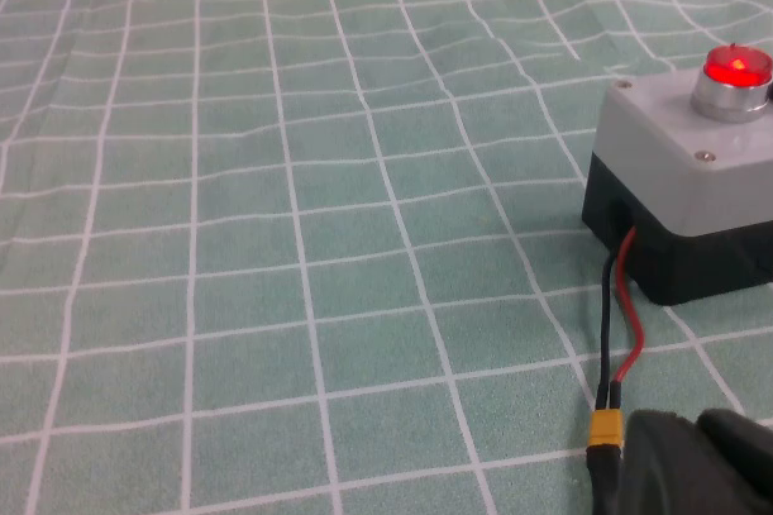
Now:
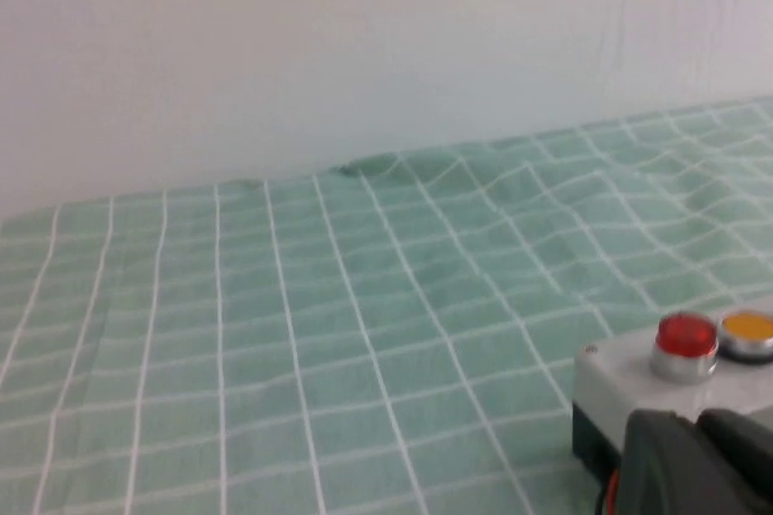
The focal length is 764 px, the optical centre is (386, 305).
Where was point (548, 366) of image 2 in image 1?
[562, 134]
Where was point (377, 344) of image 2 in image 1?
[373, 102]
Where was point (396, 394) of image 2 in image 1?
[391, 153]
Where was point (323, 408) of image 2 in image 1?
[308, 160]
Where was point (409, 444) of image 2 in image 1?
[402, 201]
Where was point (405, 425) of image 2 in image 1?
[399, 184]
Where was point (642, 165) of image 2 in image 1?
out of view
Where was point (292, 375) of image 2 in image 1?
[276, 126]
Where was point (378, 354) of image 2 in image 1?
[374, 111]
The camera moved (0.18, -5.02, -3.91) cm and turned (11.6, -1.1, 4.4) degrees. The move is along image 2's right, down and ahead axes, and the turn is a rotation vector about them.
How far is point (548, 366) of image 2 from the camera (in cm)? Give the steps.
Same point in image 1: (562, 134)
Lens distortion: small
Corrected for the turn = (562, 134) rotated by (-11.6, 1.1, -4.4) degrees = (565, 278)
Parallax in y = 278 - 366 = -88 px
Pixels from centre = 278 - 305 = -27 px
Depth = (focal length * move down - pixels from centre * move ahead) / parallax = (764 * (-5.02) - (-27) * (-3.91)) / (-88) = (-3835.28 - 105.57) / (-88) = -3940.85 / (-88) = 44.8 cm
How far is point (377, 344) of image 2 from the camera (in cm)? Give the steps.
Same point in image 1: (373, 102)
Lens distortion: small
Corrected for the turn = (373, 102) rotated by (-11.6, 1.1, -4.4) degrees = (379, 262)
Parallax in y = 262 - 344 = -82 px
Pixels from centre = 262 - 305 = -43 px
Depth = (focal length * move down - pixels from centre * move ahead) / parallax = (764 * (-5.02) - (-43) * (-3.91)) / (-82) = (-3835.28 - 168.13) / (-82) = -4003.41 / (-82) = 48.8 cm
